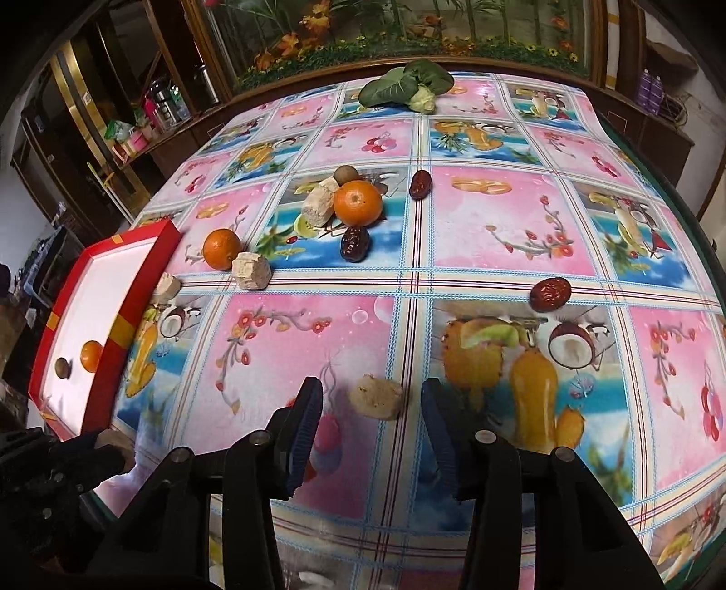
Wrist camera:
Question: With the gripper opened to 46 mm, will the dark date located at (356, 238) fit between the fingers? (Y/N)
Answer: Y

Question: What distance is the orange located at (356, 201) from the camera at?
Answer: It's roughly 18.5 cm from the lens.

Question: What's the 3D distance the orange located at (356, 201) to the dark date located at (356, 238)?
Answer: They're about 2.8 cm apart.

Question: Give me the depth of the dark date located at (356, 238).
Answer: About 18.2 cm from the camera.

